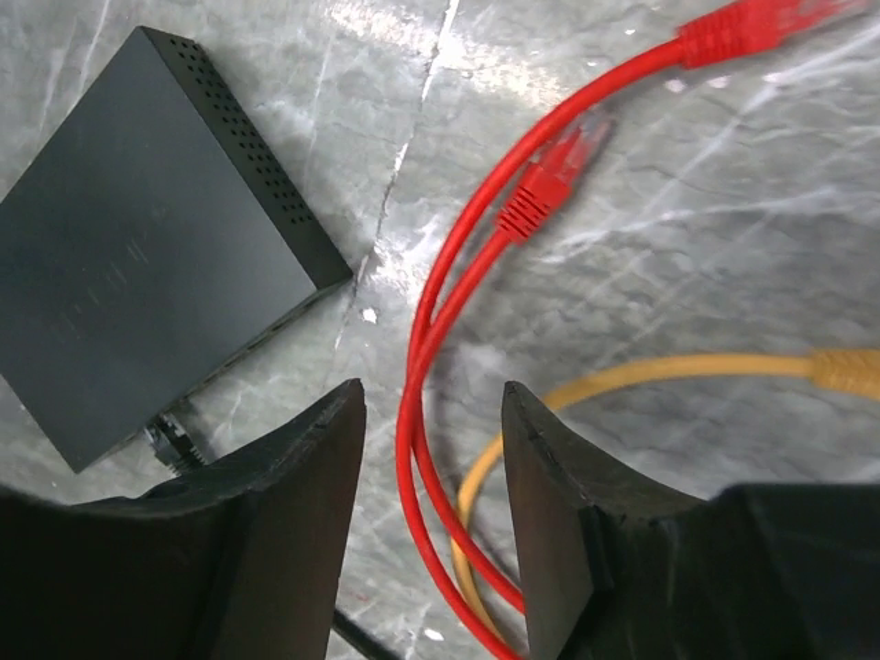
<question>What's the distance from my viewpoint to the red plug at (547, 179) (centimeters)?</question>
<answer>Estimated at 15.5 cm.</answer>
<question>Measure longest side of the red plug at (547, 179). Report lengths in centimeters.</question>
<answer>It's about 4.5 cm long.</answer>
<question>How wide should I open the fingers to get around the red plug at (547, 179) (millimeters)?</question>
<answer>Best guess: 14 mm.</answer>
